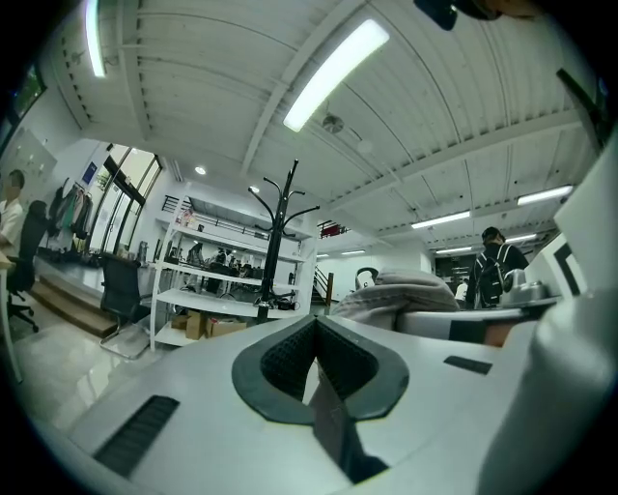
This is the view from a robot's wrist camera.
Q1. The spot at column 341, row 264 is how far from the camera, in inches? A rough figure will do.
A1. ~214 in

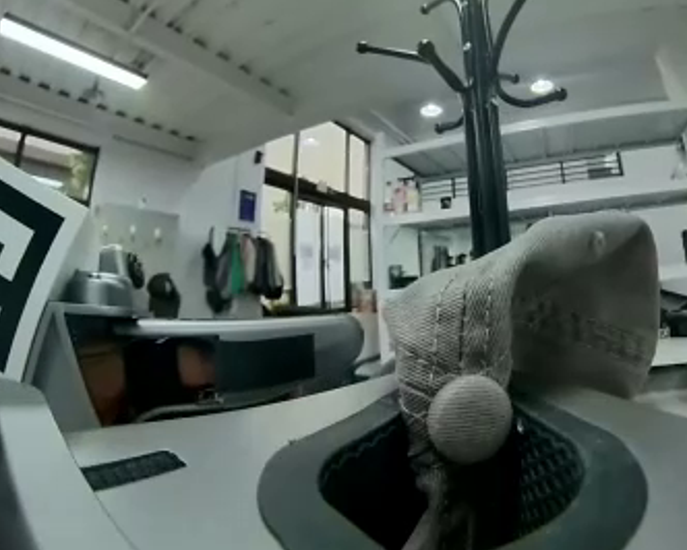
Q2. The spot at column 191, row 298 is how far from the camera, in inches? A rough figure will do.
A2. ~158 in

